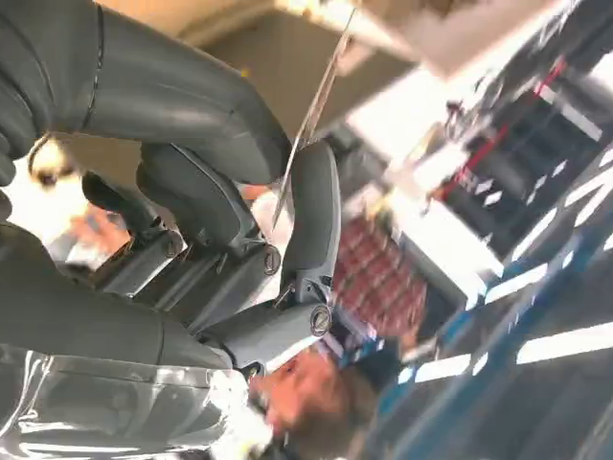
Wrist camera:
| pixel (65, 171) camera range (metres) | 0.55 |
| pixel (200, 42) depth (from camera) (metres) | 0.55 |
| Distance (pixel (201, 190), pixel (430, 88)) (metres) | 0.60 |
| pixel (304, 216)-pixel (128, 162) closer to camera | pixel (304, 216) |
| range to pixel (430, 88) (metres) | 0.64 |
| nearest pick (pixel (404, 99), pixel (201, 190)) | pixel (201, 190) |
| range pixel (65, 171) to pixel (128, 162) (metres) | 0.19 |
